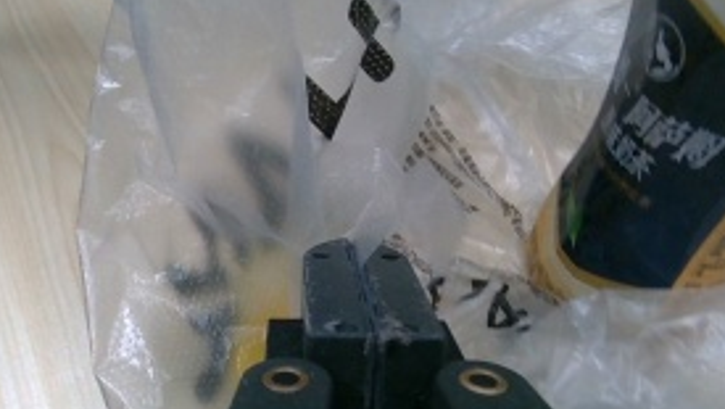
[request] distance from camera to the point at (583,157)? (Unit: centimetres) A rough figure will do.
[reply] About 17 centimetres.
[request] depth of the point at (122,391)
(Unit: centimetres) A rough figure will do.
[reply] About 17 centimetres.
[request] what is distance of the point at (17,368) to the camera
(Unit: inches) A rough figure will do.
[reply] About 7 inches.
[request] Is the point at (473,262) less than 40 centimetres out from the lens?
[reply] Yes.
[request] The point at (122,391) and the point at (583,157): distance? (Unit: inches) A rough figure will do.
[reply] About 6 inches.
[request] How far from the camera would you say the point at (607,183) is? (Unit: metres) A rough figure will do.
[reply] About 0.15 metres.
